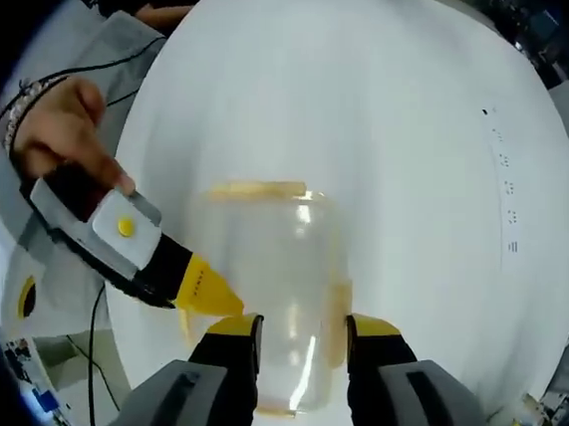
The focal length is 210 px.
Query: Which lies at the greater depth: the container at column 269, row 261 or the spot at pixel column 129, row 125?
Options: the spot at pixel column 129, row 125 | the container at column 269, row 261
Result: the spot at pixel column 129, row 125
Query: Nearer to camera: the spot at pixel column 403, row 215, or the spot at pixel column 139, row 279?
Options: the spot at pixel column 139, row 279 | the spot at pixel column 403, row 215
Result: the spot at pixel column 139, row 279
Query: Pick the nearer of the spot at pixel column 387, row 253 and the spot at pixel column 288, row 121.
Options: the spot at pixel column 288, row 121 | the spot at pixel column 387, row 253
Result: the spot at pixel column 387, row 253
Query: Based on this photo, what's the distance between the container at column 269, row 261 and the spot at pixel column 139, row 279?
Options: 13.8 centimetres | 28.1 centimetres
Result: 13.8 centimetres
